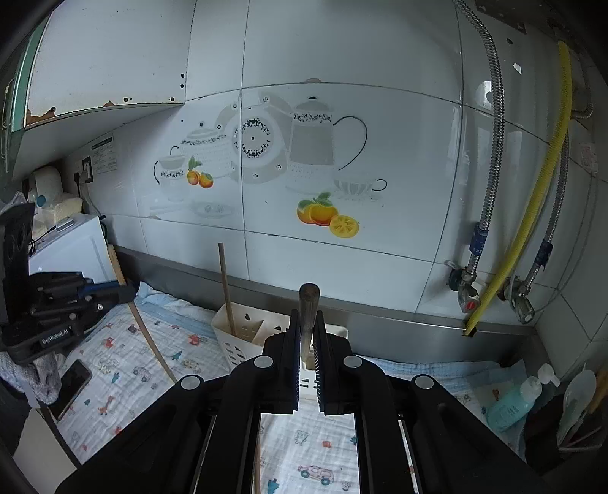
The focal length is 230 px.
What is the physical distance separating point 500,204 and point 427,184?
0.131m

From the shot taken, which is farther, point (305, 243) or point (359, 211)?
point (305, 243)

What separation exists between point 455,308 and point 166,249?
0.645 meters

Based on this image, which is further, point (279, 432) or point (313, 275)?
point (313, 275)

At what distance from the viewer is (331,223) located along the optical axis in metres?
0.358

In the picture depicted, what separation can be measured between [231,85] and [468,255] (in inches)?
18.44

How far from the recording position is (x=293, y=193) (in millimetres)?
353

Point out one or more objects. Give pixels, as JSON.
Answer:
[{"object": "yellow hose", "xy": [532, 213]}, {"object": "white appliance", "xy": [72, 247]}, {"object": "holder", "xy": [247, 334]}, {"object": "phone", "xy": [72, 384]}, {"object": "teal soap bottle", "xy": [513, 403]}]

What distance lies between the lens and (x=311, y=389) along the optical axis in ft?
1.075

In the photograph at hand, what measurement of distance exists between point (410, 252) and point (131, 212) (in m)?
0.651

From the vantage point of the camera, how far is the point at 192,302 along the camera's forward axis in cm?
51.8

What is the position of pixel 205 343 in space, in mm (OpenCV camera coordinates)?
(-207, 180, 442)

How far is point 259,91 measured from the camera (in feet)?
0.930

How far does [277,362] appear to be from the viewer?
7.6cm

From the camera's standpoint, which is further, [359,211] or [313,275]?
[313,275]

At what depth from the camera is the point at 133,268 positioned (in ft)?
1.826

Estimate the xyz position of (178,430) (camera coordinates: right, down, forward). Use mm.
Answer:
(-31, 43, 41)

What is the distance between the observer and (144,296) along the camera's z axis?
1.752 ft
